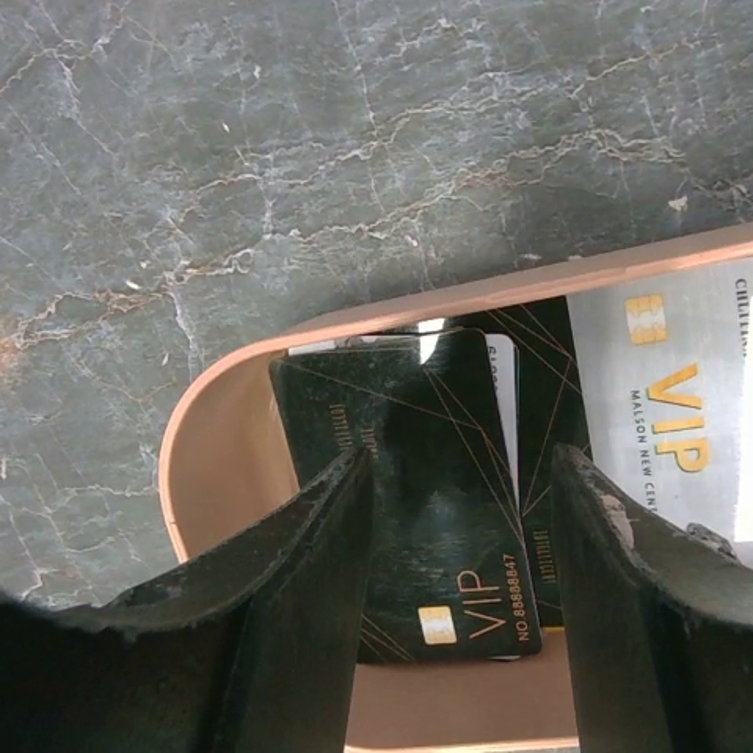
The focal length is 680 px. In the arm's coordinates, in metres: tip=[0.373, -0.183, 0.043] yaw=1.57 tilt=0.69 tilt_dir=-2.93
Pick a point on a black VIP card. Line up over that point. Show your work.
Black VIP card: at (391, 396)
Going straight down, the gripper lands at: (468, 448)
Gap right in the picture ≈ -0.018 m
Gap up in the picture ≈ 0.012 m
Picture right, in the arm's axes = (cos(yaw), sin(yaw)) = (cos(1.57), sin(1.57)) = (0.001, 1.000)
Picture up, in the arm's axes = (-sin(yaw), cos(yaw)) = (-1.000, 0.001)
Move = gap right * picture right + gap up * picture up = -0.018 * (0.001, 1.000) + 0.012 * (-1.000, 0.001) = (-0.012, -0.018) m
Goal = tip + move = (0.373, -0.183) + (-0.012, -0.018) = (0.361, -0.201) m
Distance to move = sqrt((-0.012)^2 + (-0.018)^2) = 0.022 m
Lined up before moving (within 0.02 m)? 0.022 >= 0.02, so no
